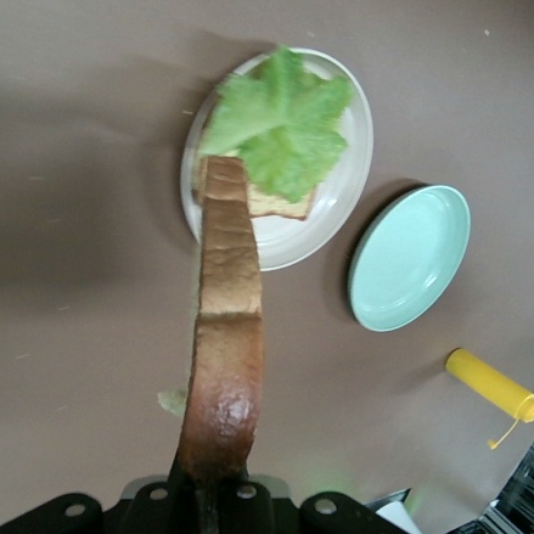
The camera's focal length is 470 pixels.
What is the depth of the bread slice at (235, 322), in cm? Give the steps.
Actual size ≈ 1.9 cm
Edges: (195, 319), (262, 325)
Size in the image = √((262 − 195)² + (325 − 319)²) = 67 px
Depth = focal length × actual size / size in the image = 470 × 1.9 / 67 = 13.3 cm
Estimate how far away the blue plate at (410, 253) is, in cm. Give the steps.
Actual size ≈ 19.7 cm
Edges: (366, 326), (449, 187)
Size in the image = √((449 − 366)² + (326 − 187)²) = 162 px
Depth = focal length × actual size / size in the image = 470 × 19.7 / 162 = 57.2 cm
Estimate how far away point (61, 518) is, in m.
0.105
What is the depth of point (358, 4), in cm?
41.2
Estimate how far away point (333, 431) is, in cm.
72.5
